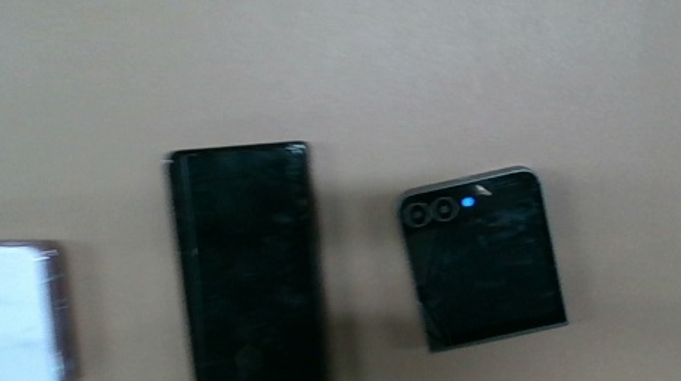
Loading items starting from the right side of the image, is the small squarish black phone seen at (x=484, y=262) loaded after or before the long slim black phone seen at (x=249, y=289)? Answer in JSON.

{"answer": "before"}

Mirror this picture across its vertical midline: is the small squarish black phone seen at (x=484, y=262) now left or right of centre? Answer in JSON.

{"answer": "left"}

